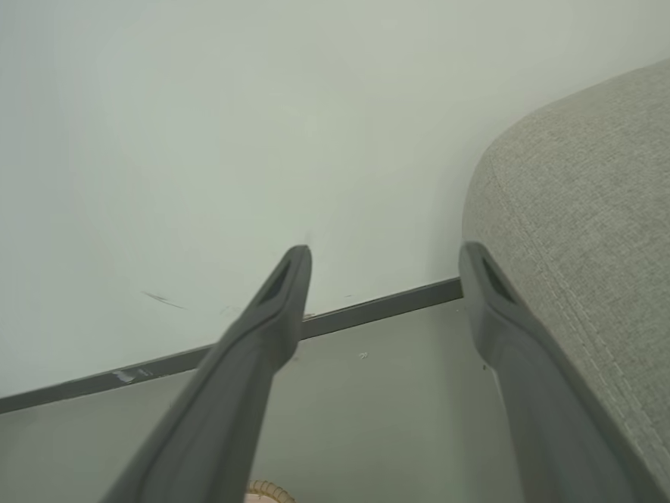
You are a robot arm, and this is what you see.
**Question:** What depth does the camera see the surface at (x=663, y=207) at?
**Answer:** roughly 6.1 inches

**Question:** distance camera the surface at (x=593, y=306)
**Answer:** roughly 6.1 inches

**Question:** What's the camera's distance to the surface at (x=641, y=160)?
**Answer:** roughly 7.0 inches

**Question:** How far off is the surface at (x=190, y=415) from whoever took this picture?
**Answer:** roughly 2.6 inches

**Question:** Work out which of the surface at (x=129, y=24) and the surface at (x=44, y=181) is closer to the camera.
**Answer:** the surface at (x=129, y=24)

